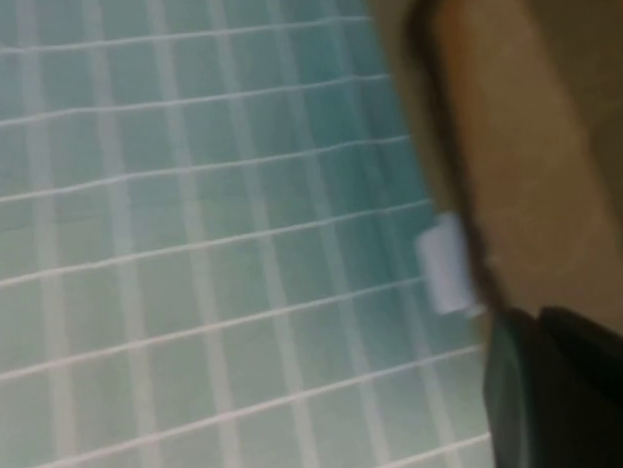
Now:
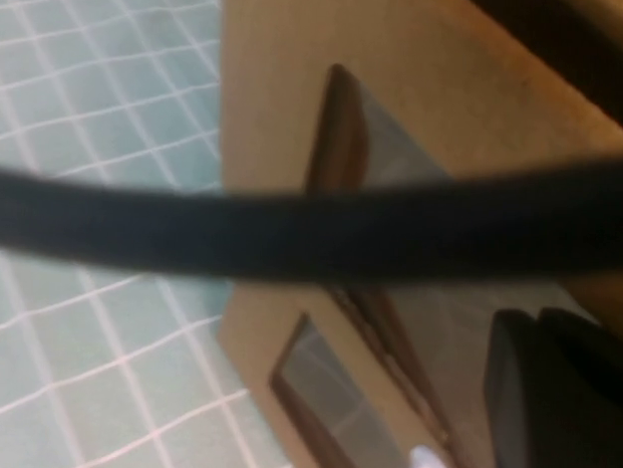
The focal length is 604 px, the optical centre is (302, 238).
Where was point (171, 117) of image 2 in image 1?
out of view
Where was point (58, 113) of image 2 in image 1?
out of view
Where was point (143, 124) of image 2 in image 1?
out of view
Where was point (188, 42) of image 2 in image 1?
out of view
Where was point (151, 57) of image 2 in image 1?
out of view
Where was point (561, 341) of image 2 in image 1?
on the gripper
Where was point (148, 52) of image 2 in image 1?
out of view
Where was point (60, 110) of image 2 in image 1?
out of view
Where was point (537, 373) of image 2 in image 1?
on the gripper
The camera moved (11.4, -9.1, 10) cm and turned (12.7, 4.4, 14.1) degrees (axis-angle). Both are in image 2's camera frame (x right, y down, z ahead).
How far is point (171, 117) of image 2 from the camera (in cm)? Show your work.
In image 1: out of view, so can't triangulate
Depth by eye ≈ 45.8 cm
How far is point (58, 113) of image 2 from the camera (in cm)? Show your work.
In image 1: out of view, so can't triangulate
Depth by eye ≈ 44.1 cm
